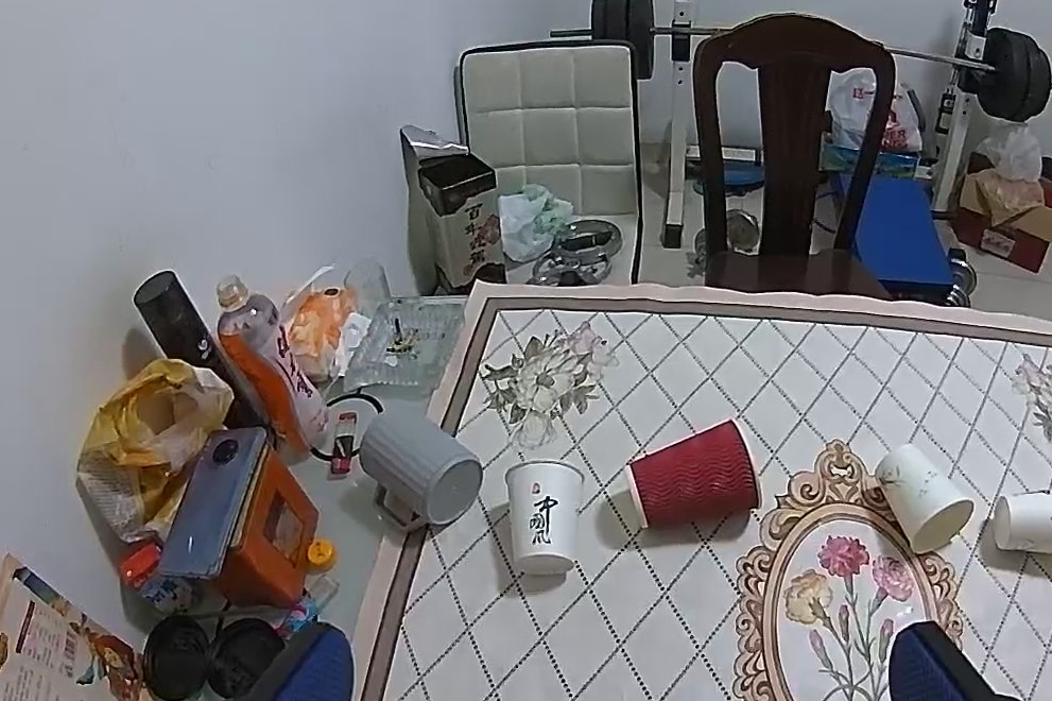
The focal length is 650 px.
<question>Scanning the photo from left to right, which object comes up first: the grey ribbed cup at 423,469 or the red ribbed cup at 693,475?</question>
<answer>the grey ribbed cup</answer>
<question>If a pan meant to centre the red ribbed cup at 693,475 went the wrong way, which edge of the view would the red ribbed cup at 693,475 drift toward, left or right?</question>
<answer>right</answer>
